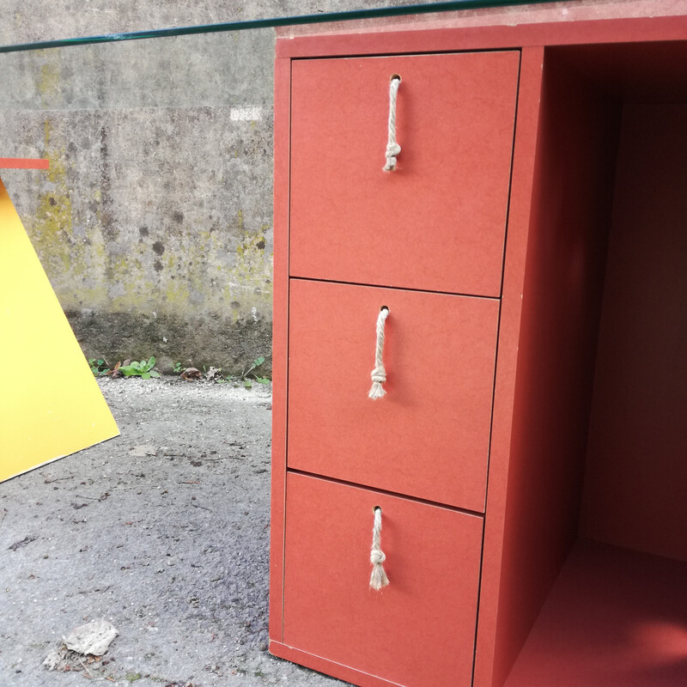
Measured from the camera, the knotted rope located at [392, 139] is 39.3 in away.
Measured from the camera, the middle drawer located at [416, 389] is 41.3 in away.
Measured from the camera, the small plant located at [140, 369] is 93.5 in away.
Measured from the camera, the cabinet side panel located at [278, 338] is 43.7 in away.
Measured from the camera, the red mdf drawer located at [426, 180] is 39.5 in away.
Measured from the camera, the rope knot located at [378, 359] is 41.0 in away.
